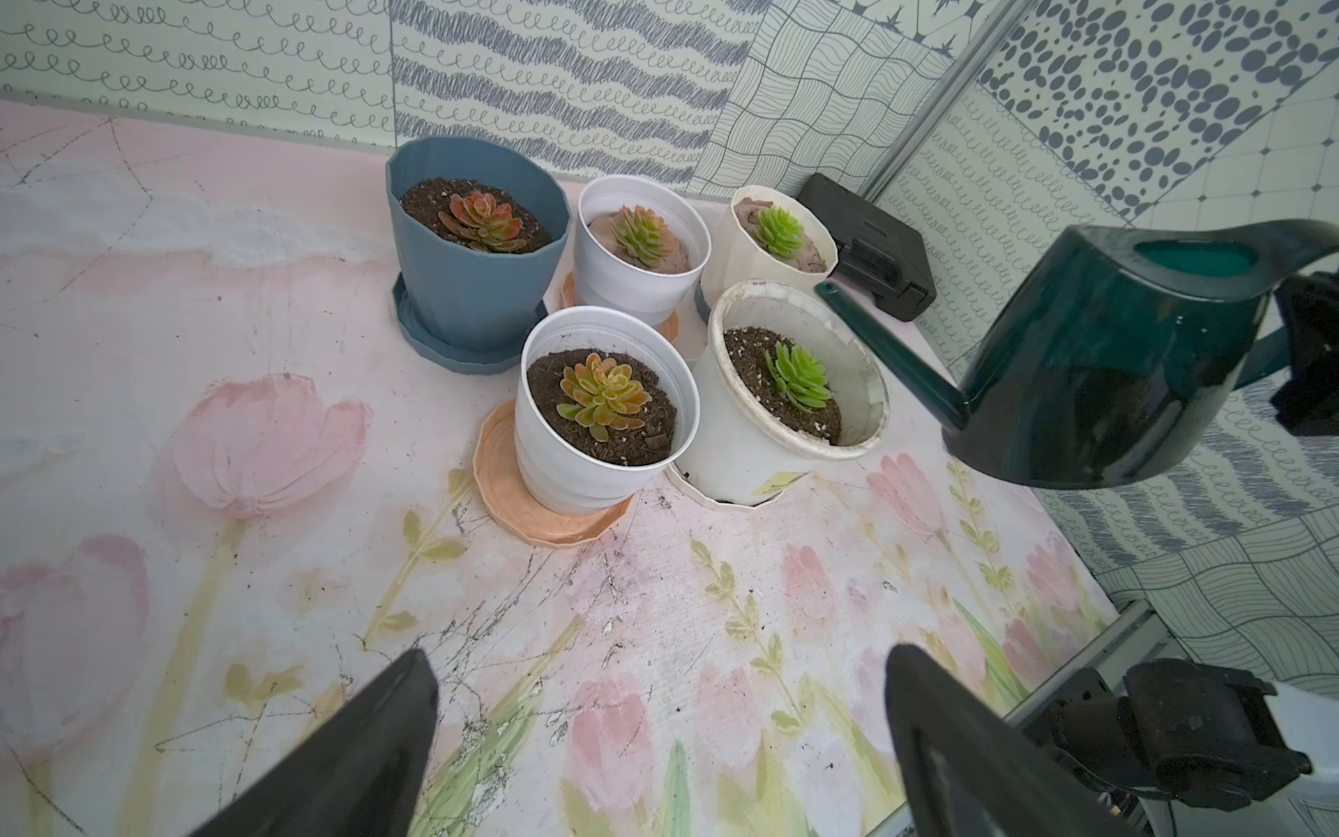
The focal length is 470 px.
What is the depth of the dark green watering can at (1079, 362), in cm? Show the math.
Actual span ~ 16.1 cm
Opposite edges: (1076, 226), (1083, 487)
Span in the image = sqrt((1083 - 1076)**2 + (487 - 226)**2) = 261 px
Depth = focal length * actual span / span in the image = 470 * 16.1 / 261 = 29.0 cm
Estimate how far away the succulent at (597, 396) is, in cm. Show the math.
Actual span ~ 5.6 cm
Opposite edges: (562, 388), (641, 407)
Span in the image = sqrt((641 - 562)**2 + (407 - 388)**2) = 81 px
Depth = focal length * actual span / span in the image = 470 * 5.6 / 81 = 32.5 cm
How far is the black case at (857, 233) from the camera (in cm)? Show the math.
Actual span ~ 27.3 cm
Opposite edges: (804, 184), (932, 302)
Span in the image = sqrt((932 - 804)**2 + (302 - 184)**2) = 174 px
Depth = focal length * actual span / span in the image = 470 * 27.3 / 174 = 73.7 cm
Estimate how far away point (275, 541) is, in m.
0.305
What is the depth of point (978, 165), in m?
0.762
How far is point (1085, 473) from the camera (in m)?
0.312
